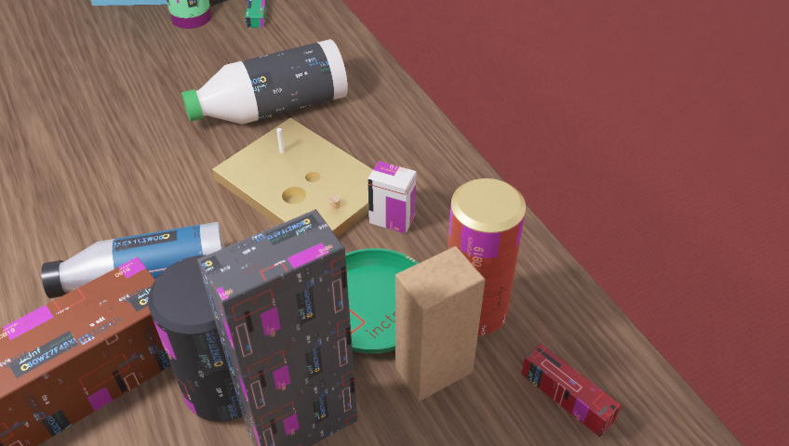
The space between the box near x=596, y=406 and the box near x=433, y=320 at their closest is 38 mm.
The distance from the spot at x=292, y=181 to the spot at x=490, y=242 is 256 mm.
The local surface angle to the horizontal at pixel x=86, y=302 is 0°.
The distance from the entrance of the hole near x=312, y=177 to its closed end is 7 mm.
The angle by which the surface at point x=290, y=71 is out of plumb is 55°.
